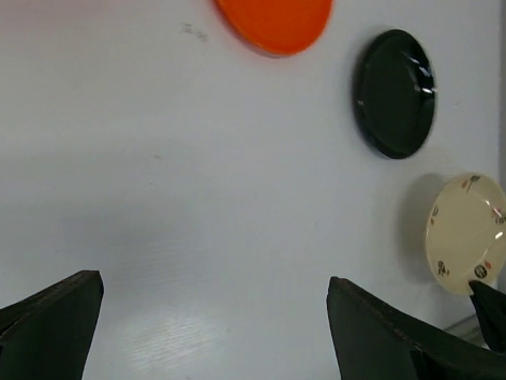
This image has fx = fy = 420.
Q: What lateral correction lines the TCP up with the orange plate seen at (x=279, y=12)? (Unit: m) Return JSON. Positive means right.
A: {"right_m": 0.052}
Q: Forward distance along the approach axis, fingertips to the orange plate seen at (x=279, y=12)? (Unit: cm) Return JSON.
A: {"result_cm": 34.0}
